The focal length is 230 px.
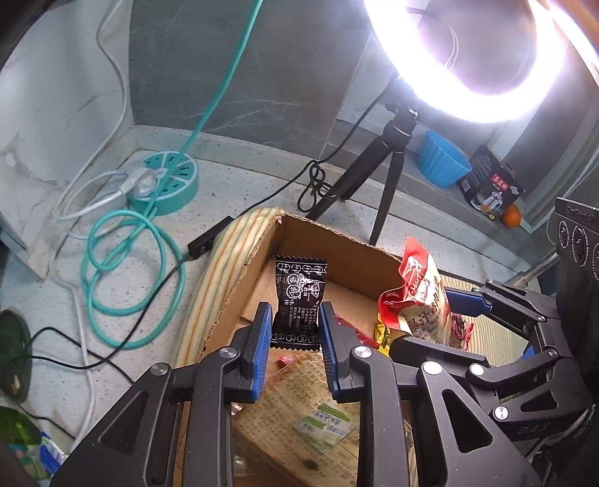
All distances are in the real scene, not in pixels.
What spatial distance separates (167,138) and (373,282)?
15.53 inches

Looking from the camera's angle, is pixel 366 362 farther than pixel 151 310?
No

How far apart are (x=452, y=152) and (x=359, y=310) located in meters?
0.386

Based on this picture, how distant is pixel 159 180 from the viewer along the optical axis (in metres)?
0.272

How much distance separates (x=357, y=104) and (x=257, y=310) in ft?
1.363

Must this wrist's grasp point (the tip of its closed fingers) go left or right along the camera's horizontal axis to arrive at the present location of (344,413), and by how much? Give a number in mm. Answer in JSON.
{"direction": "right", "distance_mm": 32}

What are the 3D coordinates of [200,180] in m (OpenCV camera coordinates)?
(-0.151, -0.110, 0.331)

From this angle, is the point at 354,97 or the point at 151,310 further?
the point at 354,97

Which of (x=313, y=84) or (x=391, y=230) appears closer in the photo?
(x=313, y=84)

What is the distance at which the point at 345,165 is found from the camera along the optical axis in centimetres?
35.0

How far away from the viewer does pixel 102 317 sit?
184mm

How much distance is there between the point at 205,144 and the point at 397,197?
342 mm

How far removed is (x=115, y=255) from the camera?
0.736 feet

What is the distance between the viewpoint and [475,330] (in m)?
0.266

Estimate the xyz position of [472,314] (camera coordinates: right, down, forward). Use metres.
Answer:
(0.133, 0.049, 0.130)

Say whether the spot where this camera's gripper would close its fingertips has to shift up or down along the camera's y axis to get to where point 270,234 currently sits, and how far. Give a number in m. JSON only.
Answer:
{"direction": "up", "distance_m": 0.047}

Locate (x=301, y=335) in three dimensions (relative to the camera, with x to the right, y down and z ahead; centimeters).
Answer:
(0.3, 4.6, 11.7)

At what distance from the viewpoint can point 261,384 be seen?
0.075m

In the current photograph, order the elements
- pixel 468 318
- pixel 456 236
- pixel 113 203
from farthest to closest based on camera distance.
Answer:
pixel 456 236, pixel 468 318, pixel 113 203

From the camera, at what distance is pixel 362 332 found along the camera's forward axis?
21.8cm

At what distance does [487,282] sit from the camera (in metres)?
0.141

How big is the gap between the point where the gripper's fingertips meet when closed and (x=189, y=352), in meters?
0.116

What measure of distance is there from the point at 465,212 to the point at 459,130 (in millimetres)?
184

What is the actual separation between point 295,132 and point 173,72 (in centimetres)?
22.3

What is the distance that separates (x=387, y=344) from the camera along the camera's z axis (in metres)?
0.210

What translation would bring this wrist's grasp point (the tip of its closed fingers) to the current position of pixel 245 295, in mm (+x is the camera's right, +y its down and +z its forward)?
(-43, 5, 64)

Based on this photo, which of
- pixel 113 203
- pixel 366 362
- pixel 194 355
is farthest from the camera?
pixel 113 203
